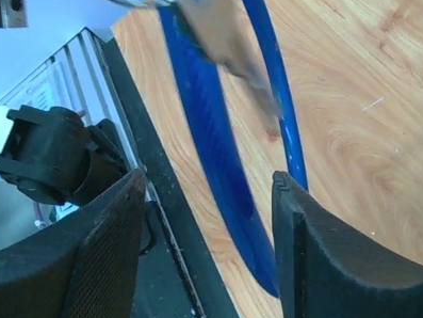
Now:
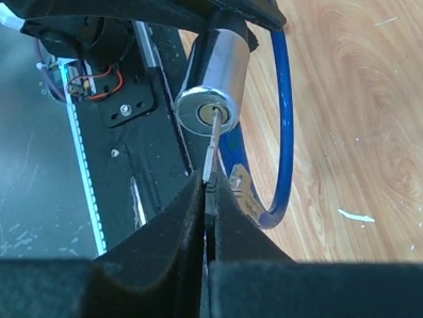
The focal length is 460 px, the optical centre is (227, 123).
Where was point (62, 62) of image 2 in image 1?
[59, 211]
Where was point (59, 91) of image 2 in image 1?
hidden
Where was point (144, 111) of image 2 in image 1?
[142, 249]
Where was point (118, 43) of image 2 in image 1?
[110, 182]
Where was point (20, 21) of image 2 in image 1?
[0, 171]
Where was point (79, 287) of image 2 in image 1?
on the gripper
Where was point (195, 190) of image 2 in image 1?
on the gripper
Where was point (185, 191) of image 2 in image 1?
on the gripper
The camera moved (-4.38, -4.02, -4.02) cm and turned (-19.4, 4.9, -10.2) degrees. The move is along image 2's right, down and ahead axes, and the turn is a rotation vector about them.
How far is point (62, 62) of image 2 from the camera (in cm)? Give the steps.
Same point in image 1: (59, 211)
Lens distortion: small
With the camera's turn undone = (59, 211) rotated by (19.4, -4.9, 10.2) degrees = (13, 18)
Shift in x = 13 - 62 = -49 px
Pixels from centre = 13 - 227 = -214 px
Depth = (focal length × move right - pixels from centre × move ahead) / shift = (460 × (-4.38) - (-214) × (-4.02)) / (-49) = (-2014.8 - 860.28) / (-49) = -2875.08 / (-49) = 58.7 cm
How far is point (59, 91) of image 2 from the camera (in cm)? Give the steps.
Same point in image 1: hidden, so can't triangulate
Depth by eye ≈ 58.2 cm
